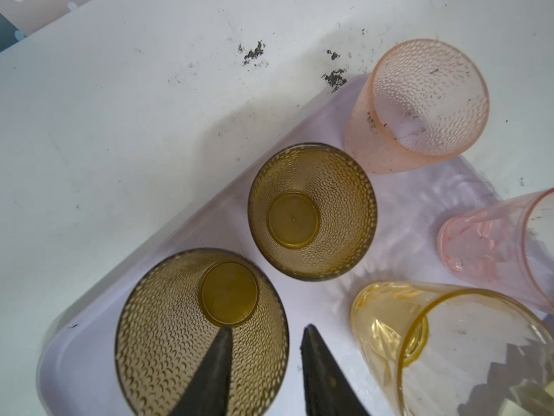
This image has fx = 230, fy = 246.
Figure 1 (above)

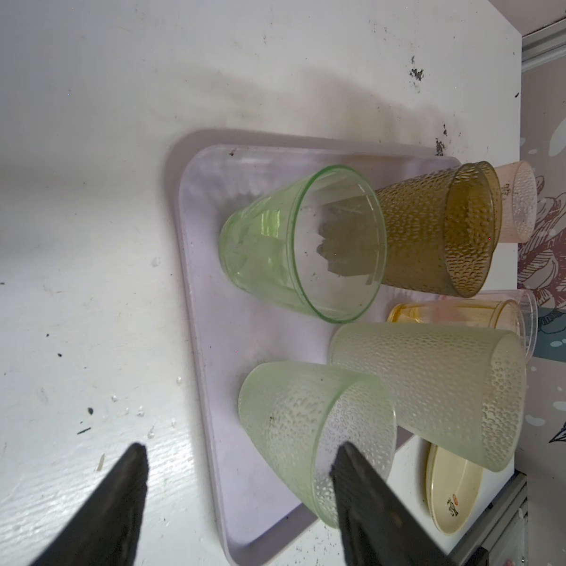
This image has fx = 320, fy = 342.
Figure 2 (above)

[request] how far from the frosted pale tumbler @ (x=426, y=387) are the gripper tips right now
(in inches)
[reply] Estimated at 6.1 inches.
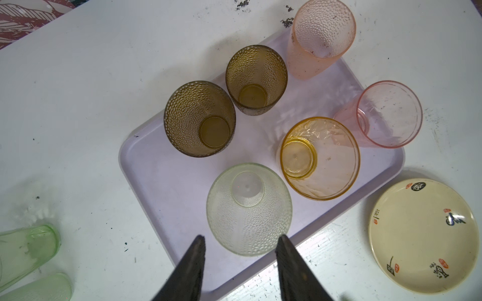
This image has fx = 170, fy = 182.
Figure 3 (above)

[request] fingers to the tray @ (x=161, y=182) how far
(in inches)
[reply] approx 8.6 inches
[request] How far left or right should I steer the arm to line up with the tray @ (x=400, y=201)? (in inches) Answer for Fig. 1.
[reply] 4.9 inches to the right or so.
